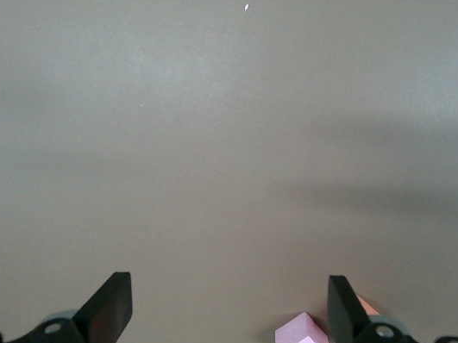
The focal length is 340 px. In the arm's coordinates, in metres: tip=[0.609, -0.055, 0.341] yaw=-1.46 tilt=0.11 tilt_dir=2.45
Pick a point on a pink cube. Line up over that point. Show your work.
Pink cube: pixel (302, 341)
Spot straight below the gripper: (263, 169)
Offset right in the image ≈ 0.058 m
Offset up in the image ≈ -0.250 m
Image right, in the arm's axes = (cos(yaw), sin(yaw)) = (cos(-1.46), sin(-1.46)) = (0.111, -0.994)
Image up, in the arm's axes = (-sin(yaw), cos(yaw)) = (0.994, 0.111)
Move = offset right * image right + offset up * image up = 0.058 * (0.111, -0.994) + (-0.250) * (0.994, 0.111) = (-0.242, -0.085) m
Goal = tip + move = (0.609, -0.055) + (-0.242, -0.085) = (0.367, -0.140) m
Length of the move = sqrt((-0.242)^2 + (-0.085)^2) = 0.256 m
Lined up to begin with (within 0.02 m)? 0.256 >= 0.02, so no
